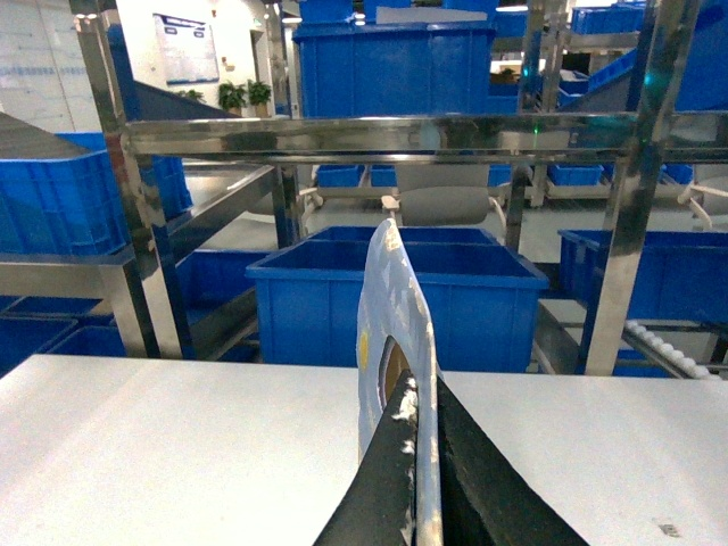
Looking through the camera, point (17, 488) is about 19.8in away.
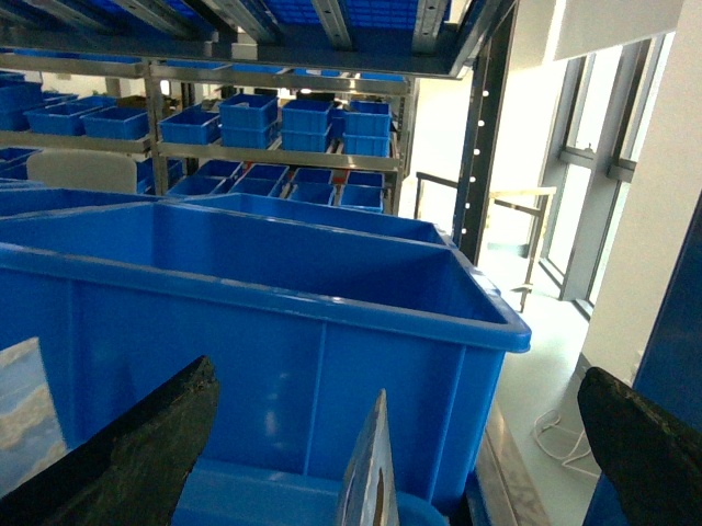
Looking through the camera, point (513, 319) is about 12.8in away.
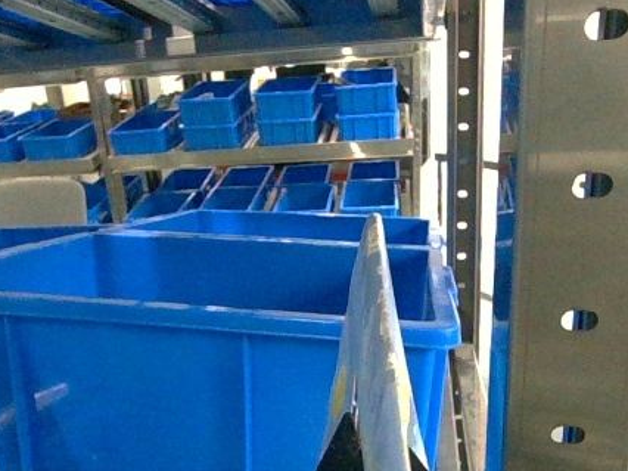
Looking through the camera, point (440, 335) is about 15.0in away.
